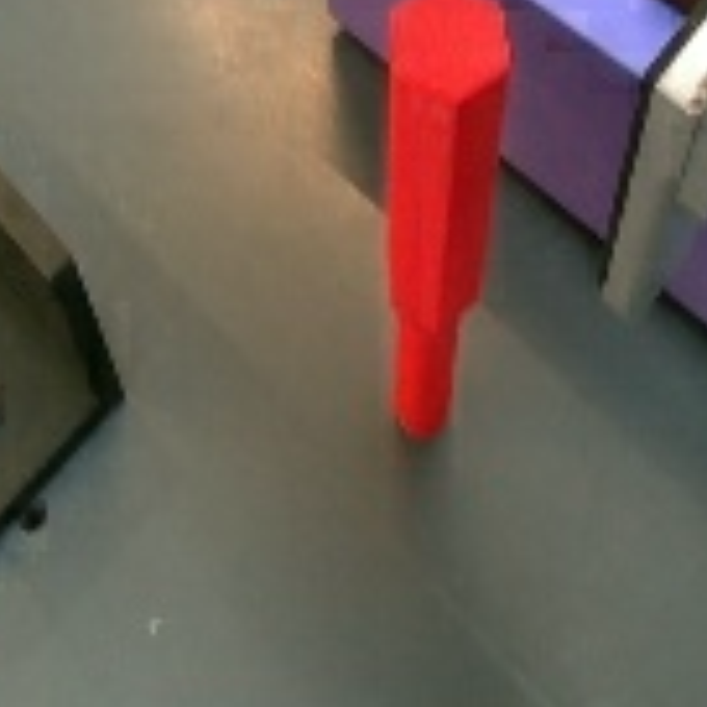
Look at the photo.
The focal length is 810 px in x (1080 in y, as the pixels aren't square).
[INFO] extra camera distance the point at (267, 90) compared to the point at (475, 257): 10.2 cm
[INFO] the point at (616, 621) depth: 19.6 cm
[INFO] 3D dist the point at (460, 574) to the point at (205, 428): 7.2 cm
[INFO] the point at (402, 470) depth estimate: 21.4 cm
